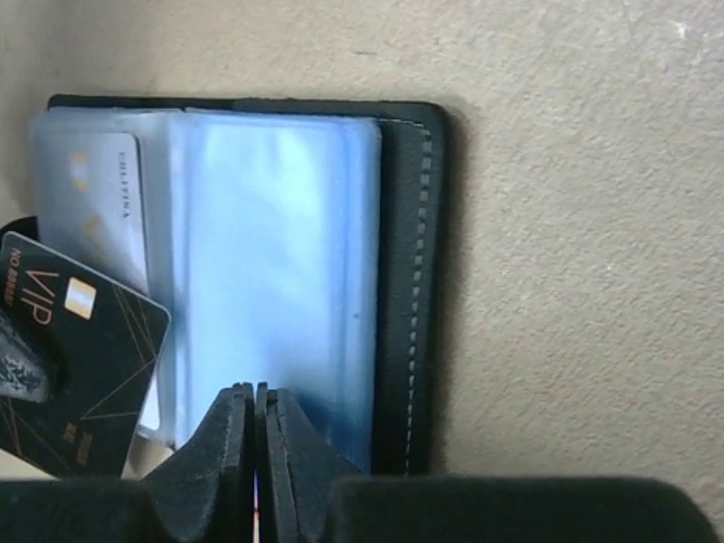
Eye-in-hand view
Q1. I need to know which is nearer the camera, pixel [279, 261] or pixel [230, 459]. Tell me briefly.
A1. Pixel [230, 459].

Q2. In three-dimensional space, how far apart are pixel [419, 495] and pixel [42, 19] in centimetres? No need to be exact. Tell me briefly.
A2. Approximately 24 cm.

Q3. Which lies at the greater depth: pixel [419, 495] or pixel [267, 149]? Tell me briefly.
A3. Pixel [267, 149], by depth.

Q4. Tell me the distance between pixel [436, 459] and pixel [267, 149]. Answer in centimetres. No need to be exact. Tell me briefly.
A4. Looks like 7 cm.

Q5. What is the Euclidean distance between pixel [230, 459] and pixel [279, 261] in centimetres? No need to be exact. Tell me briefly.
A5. Best guess: 6 cm.

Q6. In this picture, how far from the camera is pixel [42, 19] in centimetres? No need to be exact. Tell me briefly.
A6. Depth: 22 cm.

